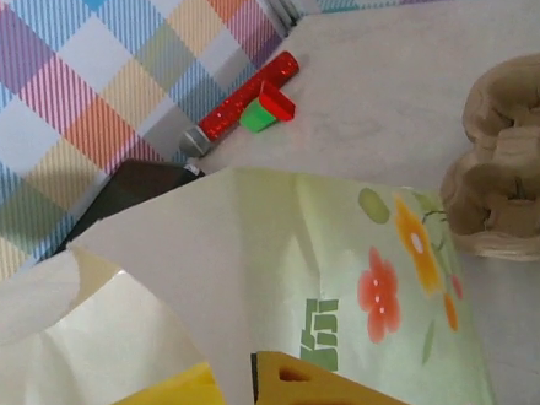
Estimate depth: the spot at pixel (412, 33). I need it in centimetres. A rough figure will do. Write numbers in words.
sixty-eight centimetres
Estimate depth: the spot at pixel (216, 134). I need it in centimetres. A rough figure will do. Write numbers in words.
seventy-six centimetres
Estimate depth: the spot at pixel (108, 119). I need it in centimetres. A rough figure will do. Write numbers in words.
seventy-seven centimetres
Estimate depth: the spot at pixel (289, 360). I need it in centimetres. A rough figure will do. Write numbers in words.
nine centimetres
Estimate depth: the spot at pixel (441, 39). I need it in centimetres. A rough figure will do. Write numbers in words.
sixty-four centimetres
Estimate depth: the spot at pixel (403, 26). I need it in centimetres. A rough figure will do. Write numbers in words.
seventy centimetres
